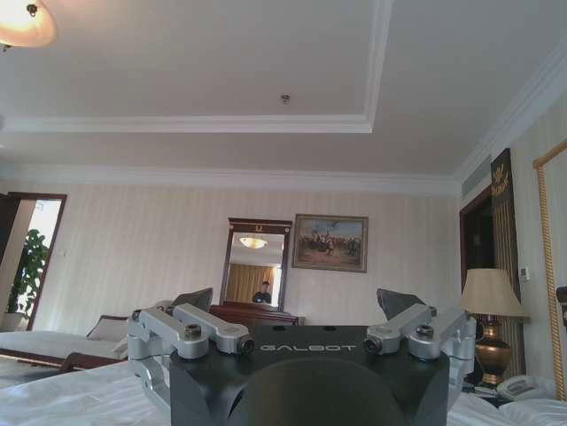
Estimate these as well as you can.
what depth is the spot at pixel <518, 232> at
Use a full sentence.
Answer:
In camera coordinates, the spot at pixel <518, 232> has a depth of 240 cm.
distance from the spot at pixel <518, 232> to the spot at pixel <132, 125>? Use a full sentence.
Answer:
In the real scene, the spot at pixel <518, 232> and the spot at pixel <132, 125> are separated by 348 cm, point to point.
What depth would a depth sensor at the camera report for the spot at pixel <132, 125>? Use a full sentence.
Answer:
The distance between the lens and the spot at pixel <132, 125> is 348 cm.
